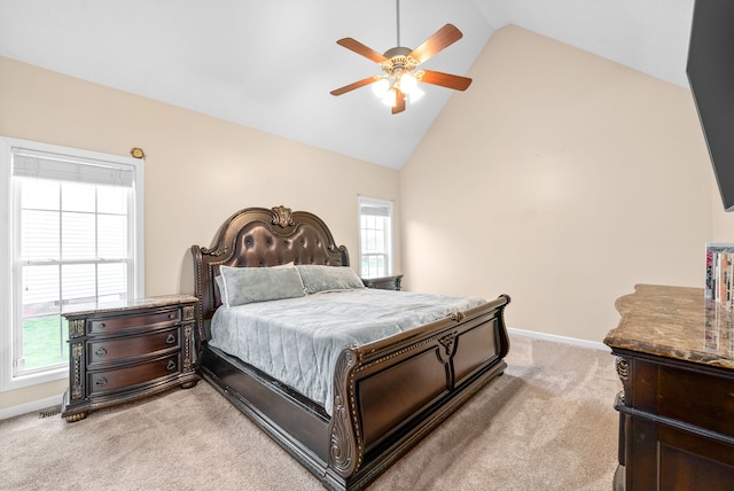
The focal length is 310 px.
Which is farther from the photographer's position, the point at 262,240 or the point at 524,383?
the point at 262,240

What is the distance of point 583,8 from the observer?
2.86m

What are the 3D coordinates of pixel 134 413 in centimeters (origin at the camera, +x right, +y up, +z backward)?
(-180, -130, -239)

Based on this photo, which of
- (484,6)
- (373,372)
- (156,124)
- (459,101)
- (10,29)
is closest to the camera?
(373,372)

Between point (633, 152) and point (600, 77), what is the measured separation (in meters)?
0.96

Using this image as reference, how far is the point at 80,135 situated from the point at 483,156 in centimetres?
458

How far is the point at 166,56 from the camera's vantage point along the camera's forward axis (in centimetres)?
279

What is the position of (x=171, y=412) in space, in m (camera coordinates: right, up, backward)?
(-1.52, -1.30, -2.40)

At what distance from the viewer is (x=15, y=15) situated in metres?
2.21

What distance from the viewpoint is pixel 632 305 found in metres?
1.50

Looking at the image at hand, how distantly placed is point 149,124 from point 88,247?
1.28m

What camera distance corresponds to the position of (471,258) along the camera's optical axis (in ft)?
15.4

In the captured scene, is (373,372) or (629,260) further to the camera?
(629,260)

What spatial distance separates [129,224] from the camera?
2934 millimetres

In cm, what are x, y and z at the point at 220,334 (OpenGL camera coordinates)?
(-134, -82, -284)

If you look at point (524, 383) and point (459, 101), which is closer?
point (524, 383)

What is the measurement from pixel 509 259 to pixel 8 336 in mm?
5151

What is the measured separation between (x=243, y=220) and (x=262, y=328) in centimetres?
171

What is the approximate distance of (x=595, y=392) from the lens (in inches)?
102

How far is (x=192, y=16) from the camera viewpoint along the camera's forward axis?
102 inches

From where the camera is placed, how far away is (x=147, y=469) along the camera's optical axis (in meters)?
1.79

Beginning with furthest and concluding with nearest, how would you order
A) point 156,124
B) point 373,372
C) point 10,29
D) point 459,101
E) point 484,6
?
point 459,101
point 484,6
point 156,124
point 10,29
point 373,372

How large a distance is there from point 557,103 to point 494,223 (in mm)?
1653
